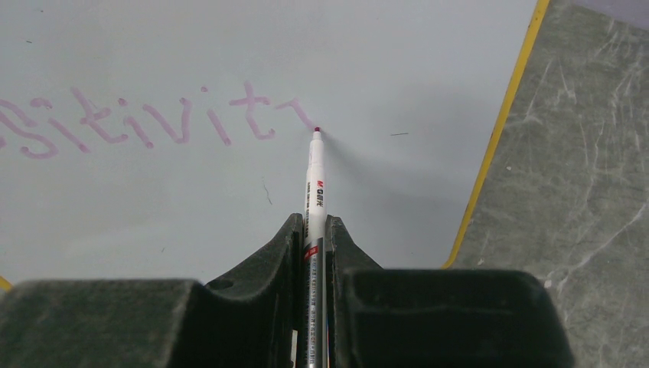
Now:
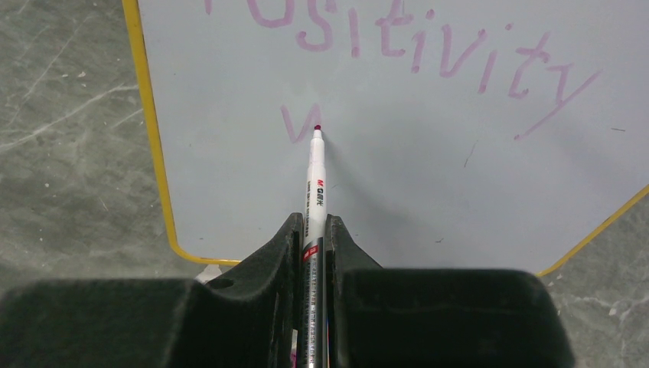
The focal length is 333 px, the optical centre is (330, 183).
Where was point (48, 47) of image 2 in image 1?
out of view
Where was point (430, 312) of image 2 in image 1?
on the gripper
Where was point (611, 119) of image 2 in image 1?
[376, 130]
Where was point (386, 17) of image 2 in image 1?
[82, 117]
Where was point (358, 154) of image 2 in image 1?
[160, 222]
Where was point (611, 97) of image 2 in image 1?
[357, 113]
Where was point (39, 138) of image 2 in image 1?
out of view
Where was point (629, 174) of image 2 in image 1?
[443, 168]
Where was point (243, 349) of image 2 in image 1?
on the gripper
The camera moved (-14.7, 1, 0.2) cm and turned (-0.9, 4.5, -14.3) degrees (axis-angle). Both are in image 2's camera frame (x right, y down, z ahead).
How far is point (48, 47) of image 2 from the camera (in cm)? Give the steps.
In image 1: out of view, so can't triangulate
Depth ≈ 29.5 cm
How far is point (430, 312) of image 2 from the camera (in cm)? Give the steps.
In image 1: it moves with the camera, so can't triangulate
Depth ≈ 3.3 cm
